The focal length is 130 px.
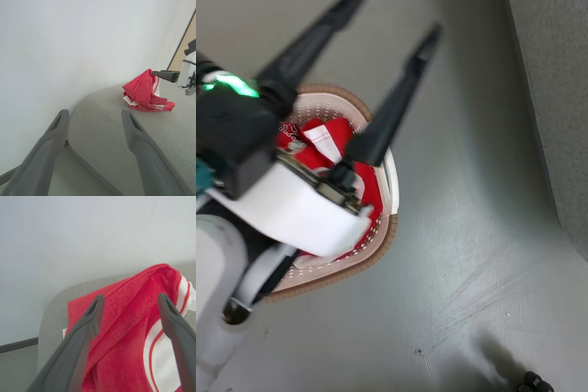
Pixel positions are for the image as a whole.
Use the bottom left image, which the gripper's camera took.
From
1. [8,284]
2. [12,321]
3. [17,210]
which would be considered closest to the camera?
[17,210]

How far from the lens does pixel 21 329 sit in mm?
577

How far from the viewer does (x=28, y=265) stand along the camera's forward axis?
0.35 meters

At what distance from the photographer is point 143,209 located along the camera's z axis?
0.841 feet

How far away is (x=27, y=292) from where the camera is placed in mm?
432

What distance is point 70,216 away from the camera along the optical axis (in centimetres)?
26.4

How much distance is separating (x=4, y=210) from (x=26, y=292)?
0.770 ft

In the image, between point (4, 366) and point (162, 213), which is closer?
point (162, 213)

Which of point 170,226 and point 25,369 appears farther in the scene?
point 25,369

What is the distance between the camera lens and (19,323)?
54.8cm

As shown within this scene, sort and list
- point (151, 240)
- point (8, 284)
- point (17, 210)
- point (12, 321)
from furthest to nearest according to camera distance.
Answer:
point (12, 321), point (8, 284), point (151, 240), point (17, 210)

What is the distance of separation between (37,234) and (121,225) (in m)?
0.17

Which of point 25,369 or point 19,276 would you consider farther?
point 25,369

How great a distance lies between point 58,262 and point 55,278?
0.06 m

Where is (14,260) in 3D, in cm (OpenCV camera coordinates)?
(-18.4, -7.5, 33.8)

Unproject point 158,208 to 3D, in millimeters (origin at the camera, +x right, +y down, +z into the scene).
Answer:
(123, -176, 256)

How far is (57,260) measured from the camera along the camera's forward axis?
348mm

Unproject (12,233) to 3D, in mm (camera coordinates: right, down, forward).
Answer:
(-162, -116, 286)

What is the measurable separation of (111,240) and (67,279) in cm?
16.9

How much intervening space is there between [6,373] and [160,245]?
26.51 inches

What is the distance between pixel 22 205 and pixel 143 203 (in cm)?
21.5

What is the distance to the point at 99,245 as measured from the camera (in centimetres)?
32.0

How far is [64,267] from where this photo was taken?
0.37 meters
